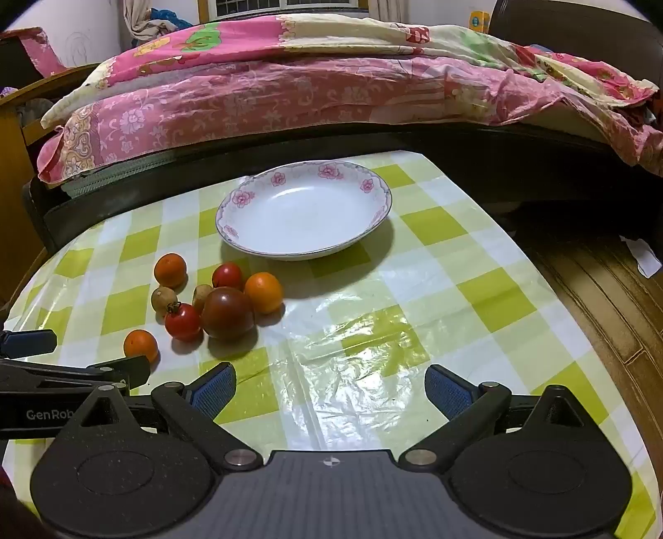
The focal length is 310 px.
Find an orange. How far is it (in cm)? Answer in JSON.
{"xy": [263, 289], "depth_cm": 23.8}
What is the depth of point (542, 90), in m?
0.38
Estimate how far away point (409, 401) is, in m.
0.19
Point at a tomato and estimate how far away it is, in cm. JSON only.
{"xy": [182, 319], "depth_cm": 21.9}
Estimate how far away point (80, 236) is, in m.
0.35
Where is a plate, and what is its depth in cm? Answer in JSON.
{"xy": [305, 210], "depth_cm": 33.5}
